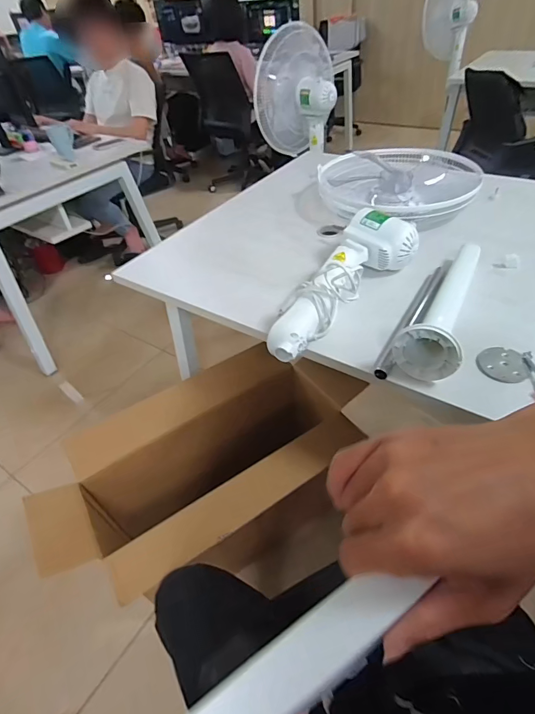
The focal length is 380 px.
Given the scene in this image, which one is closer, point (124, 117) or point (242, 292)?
point (242, 292)

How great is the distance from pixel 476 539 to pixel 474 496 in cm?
1.8

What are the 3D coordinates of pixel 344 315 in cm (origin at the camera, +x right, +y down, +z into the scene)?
(17.6, -9.2, 87.0)

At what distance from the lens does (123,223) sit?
2560 mm

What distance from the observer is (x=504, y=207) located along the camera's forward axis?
44.23 inches

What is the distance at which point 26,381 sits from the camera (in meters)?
1.930

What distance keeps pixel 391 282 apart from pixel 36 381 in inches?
71.28

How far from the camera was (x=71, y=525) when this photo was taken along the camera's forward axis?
0.789m

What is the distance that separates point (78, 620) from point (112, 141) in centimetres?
214.8

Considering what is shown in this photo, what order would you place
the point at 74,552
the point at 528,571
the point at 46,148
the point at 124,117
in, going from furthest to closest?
the point at 124,117 > the point at 46,148 > the point at 74,552 > the point at 528,571

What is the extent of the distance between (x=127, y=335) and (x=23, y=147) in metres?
1.105

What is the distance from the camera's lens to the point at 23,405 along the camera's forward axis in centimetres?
190.5

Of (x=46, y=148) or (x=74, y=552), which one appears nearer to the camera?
(x=74, y=552)

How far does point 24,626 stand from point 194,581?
0.861 meters

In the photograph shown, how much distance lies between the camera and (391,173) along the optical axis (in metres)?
1.168

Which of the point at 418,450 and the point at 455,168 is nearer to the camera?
the point at 418,450

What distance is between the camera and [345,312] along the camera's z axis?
87.1 cm

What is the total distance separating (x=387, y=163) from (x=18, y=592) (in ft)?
6.092

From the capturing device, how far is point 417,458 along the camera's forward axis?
6.89 inches

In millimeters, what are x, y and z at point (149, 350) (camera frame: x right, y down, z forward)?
(-624, -33, 2060)

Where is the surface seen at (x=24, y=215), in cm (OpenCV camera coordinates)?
(-106.1, -61.5, 173.5)

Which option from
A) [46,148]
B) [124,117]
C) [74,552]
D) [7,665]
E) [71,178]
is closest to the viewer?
[74,552]

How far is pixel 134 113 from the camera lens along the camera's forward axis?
2.438 metres
